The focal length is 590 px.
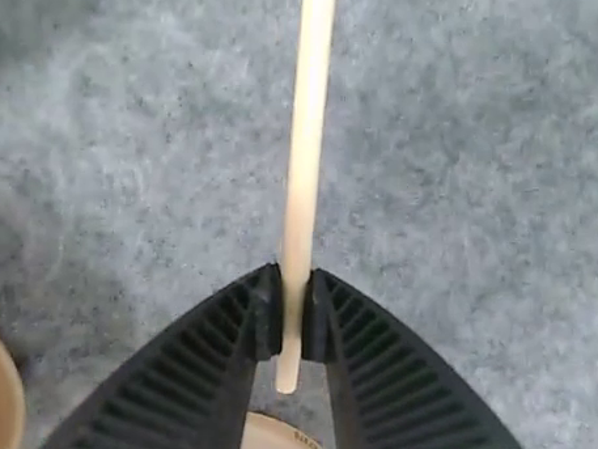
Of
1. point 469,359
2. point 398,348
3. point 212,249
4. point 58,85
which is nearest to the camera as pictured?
point 398,348

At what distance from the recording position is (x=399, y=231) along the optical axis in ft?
0.564

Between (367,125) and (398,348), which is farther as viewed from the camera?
(367,125)

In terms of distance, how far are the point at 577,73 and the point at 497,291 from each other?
68 millimetres

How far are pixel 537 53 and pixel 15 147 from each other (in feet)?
0.457

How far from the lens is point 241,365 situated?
0.105 metres

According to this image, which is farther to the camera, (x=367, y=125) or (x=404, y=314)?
(x=404, y=314)

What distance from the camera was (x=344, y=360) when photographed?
101 millimetres

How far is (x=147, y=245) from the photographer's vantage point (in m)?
0.165

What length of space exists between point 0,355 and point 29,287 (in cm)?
2.1

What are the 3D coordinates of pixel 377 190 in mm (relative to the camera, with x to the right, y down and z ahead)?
(22, -10, 167)

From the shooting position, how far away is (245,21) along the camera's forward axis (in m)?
0.147

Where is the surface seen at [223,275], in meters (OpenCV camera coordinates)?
(-0.022, 0.014, 0.171)

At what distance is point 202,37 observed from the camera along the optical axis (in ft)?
0.483

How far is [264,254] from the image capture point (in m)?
0.170

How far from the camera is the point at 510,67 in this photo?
0.159 metres

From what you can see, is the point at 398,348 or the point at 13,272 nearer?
the point at 398,348

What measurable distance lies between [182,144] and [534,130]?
0.322 feet

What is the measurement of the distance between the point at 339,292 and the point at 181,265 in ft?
0.208

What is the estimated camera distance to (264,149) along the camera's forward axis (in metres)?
0.159

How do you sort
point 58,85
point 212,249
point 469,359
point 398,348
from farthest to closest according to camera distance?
1. point 469,359
2. point 212,249
3. point 58,85
4. point 398,348

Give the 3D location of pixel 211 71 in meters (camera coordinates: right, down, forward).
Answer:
(-0.022, -0.039, 0.150)
